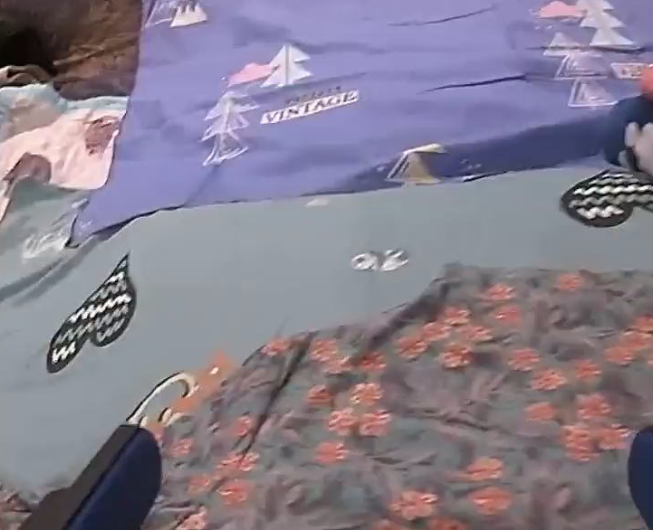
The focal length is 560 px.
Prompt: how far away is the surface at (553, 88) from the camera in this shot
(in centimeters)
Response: 80.4 cm

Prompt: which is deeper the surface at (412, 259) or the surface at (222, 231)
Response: The surface at (222, 231)

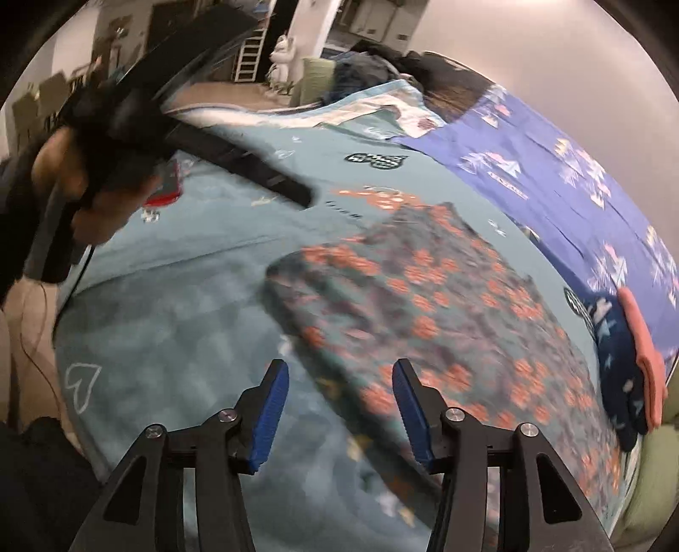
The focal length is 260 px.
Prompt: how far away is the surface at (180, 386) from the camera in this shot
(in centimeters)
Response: 14.1 cm

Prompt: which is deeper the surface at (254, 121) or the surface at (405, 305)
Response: The surface at (254, 121)

